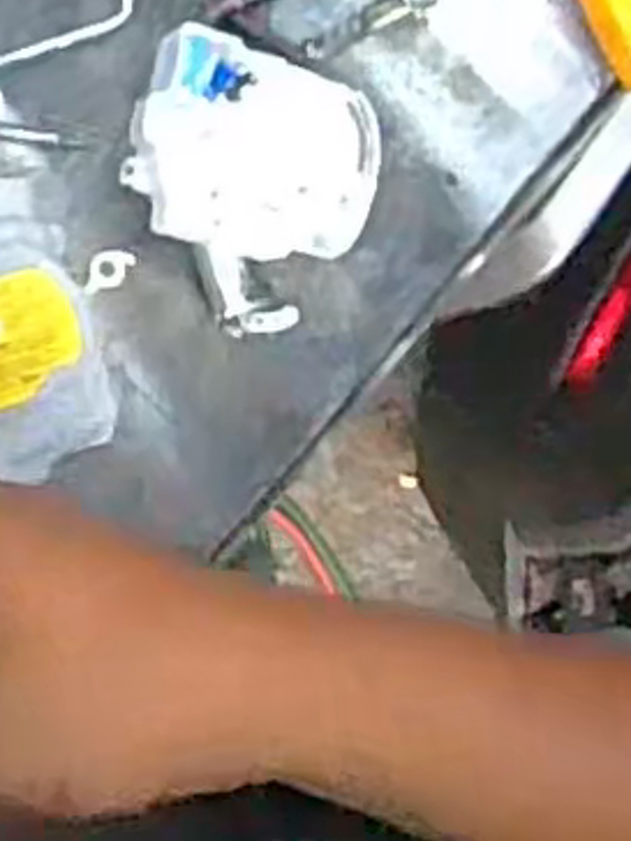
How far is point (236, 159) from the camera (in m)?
0.517
